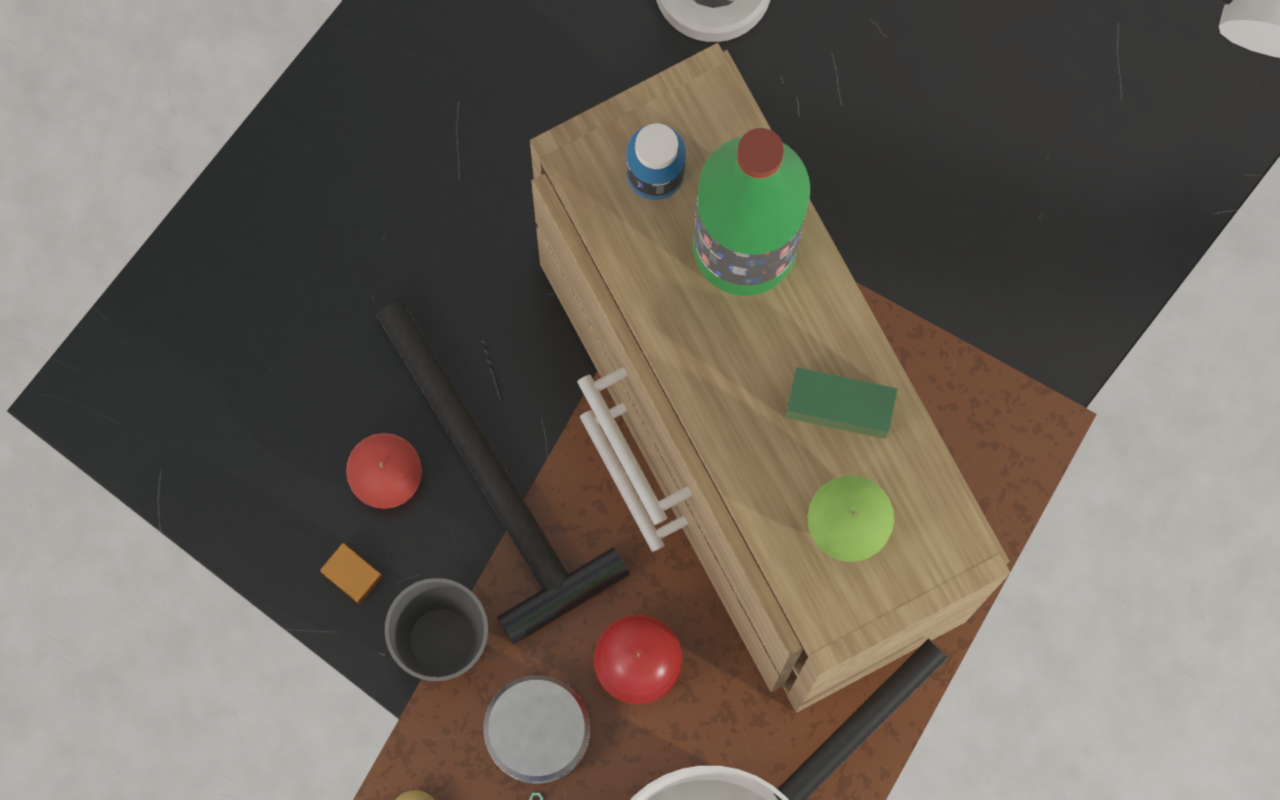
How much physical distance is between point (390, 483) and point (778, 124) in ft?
1.460

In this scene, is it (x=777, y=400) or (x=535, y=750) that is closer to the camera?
(x=777, y=400)

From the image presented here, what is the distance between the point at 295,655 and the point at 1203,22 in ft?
4.314

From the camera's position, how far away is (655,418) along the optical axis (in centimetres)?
271.2

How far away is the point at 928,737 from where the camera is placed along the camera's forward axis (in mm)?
3884

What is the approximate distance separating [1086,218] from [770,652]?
50.9 cm

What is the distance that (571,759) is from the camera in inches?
115.26

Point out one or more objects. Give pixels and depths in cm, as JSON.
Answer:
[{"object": "block", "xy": [351, 573], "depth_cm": 296.5}, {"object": "can", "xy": [536, 729], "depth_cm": 293.1}]

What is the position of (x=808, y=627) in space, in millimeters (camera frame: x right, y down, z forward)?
(121, 163, 2632)

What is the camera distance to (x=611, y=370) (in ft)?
9.408

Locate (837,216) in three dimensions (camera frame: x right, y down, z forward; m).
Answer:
(0.164, -0.152, 3.038)

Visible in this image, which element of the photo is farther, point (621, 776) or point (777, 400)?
point (621, 776)

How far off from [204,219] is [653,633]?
0.513m

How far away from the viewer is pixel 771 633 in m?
2.688

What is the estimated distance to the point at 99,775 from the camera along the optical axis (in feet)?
12.705

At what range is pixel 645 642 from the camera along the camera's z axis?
9.560 feet

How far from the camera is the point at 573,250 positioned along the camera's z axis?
2.694m

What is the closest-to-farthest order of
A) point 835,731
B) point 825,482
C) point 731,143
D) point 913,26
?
point 731,143 < point 825,482 < point 835,731 < point 913,26
